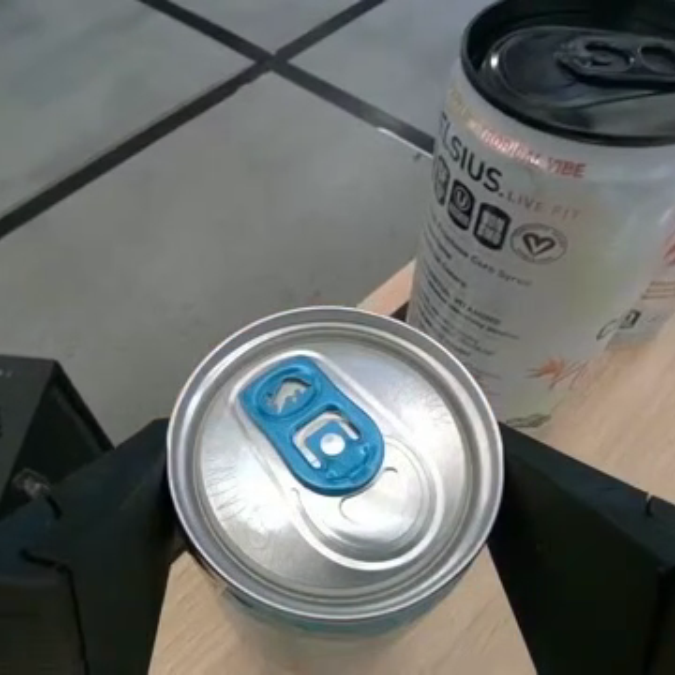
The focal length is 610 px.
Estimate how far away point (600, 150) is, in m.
0.105
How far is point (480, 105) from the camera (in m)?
0.112
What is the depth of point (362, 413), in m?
0.093
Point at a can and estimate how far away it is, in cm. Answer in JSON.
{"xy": [600, 90], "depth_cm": 11.2}
